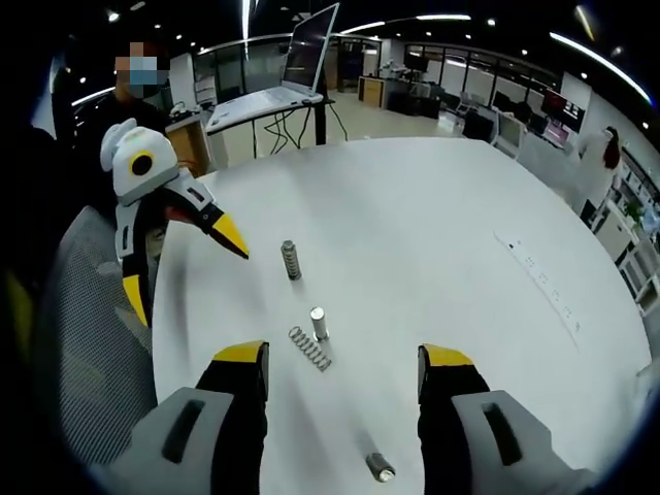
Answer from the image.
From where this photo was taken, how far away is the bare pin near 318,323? 180 mm
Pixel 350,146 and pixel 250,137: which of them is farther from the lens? Pixel 250,137
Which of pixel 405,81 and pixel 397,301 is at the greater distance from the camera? Pixel 405,81
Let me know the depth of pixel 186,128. 1313 mm
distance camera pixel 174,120 1316 mm
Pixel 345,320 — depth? 232 mm
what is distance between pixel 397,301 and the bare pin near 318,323 110 mm
